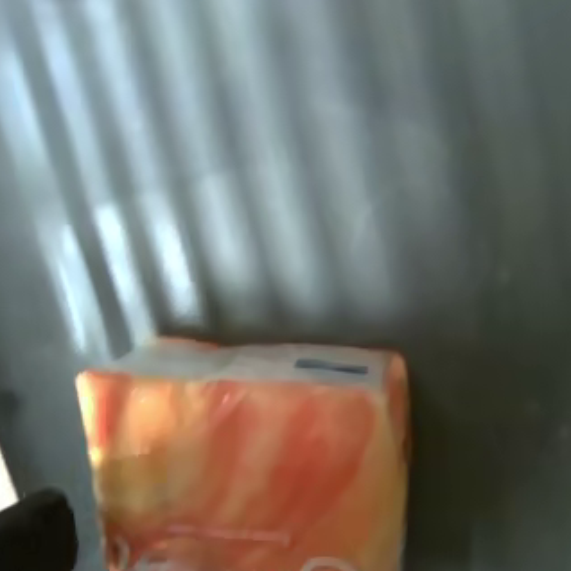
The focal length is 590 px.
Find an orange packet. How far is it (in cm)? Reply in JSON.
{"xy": [246, 435], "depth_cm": 8.6}
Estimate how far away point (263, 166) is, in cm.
10.5
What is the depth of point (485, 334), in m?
0.104
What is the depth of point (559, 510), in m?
0.107
